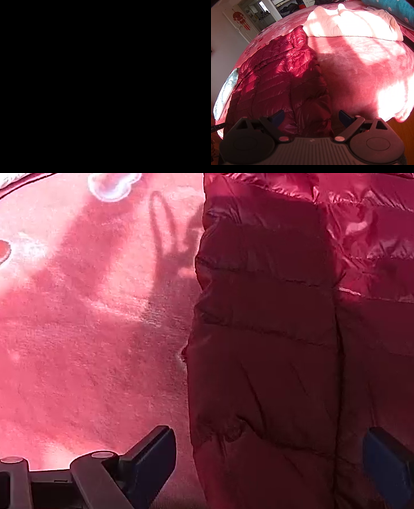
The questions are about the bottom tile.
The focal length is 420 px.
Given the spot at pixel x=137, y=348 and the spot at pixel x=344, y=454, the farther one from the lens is the spot at pixel x=137, y=348.
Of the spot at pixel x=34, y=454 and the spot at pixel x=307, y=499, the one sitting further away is the spot at pixel x=34, y=454.
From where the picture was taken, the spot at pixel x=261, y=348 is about 21.0 centimetres away.
